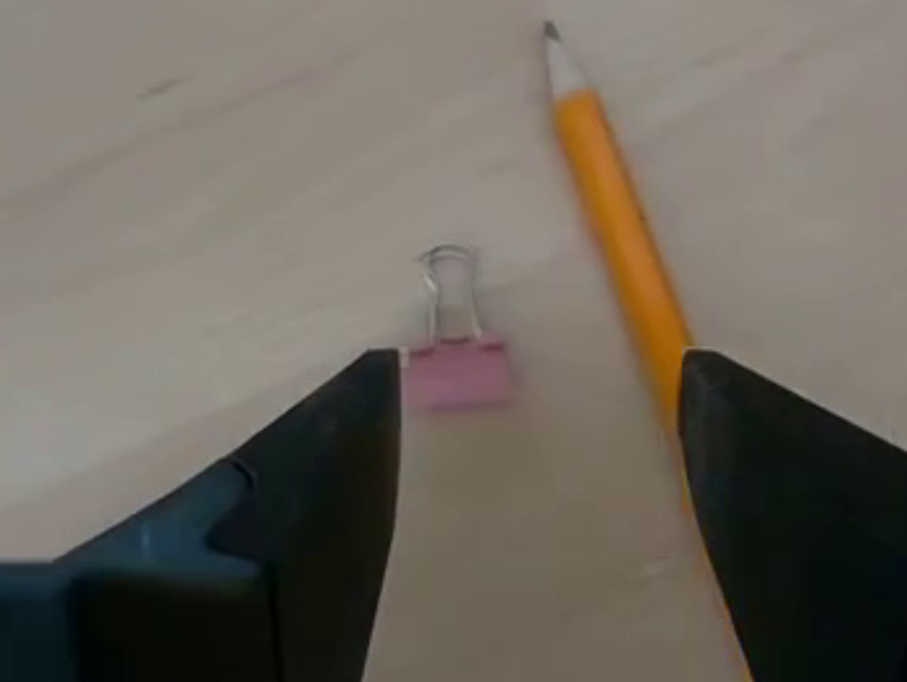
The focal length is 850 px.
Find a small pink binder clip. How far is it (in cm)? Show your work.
Pixel: (457, 365)
Edge pixels: (458, 247), (458, 407)
Size in pixels = 407 - 247 = 160 px
Real size ≈ 2.5 cm
Depth = focal length * real size / size in pixels = 850 * 2.5 / 160 = 13.3 cm
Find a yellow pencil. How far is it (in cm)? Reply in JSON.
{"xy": [614, 208], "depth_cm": 13.1}
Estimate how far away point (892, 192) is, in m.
0.135
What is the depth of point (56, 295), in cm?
13.8
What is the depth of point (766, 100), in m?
0.139
